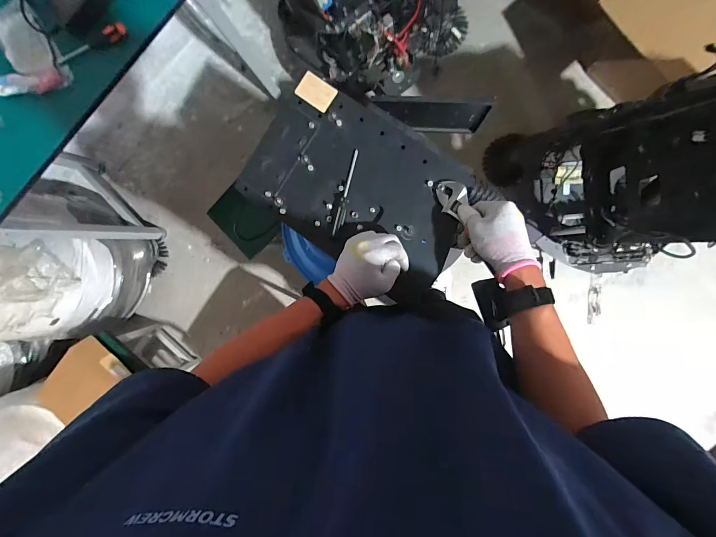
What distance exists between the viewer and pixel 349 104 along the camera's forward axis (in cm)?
52.1

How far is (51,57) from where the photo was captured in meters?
0.773

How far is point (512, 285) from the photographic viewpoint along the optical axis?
0.415m

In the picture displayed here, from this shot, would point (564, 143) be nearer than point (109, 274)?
Yes

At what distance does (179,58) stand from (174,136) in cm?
33.9

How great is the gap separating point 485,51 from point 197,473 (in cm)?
166.1

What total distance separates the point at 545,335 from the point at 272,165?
0.458 meters

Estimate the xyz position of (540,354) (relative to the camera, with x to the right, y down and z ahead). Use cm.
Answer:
(21.4, 10.1, 38.9)

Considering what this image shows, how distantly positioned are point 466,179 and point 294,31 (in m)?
1.103

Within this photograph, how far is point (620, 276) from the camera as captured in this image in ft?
4.343

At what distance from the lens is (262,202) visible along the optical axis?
546mm

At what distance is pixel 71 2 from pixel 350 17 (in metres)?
0.679

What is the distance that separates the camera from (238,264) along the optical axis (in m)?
1.574

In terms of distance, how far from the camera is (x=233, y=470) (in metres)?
0.258

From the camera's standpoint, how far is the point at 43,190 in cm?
145.0

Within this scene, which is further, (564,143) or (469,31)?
(469,31)

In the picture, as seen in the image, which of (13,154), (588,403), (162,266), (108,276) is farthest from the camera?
(162,266)

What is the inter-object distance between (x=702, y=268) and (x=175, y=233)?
2178mm

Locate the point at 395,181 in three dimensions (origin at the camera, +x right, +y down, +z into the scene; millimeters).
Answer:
(60, -137, 524)

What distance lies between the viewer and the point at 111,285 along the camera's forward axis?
4.474 feet

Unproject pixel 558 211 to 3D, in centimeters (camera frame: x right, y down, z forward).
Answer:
(70.0, -19.8, 115.9)

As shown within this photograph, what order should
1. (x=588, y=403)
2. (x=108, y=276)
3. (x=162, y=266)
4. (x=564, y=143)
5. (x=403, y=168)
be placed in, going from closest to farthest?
(x=588, y=403)
(x=403, y=168)
(x=564, y=143)
(x=108, y=276)
(x=162, y=266)

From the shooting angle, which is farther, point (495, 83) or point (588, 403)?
point (495, 83)
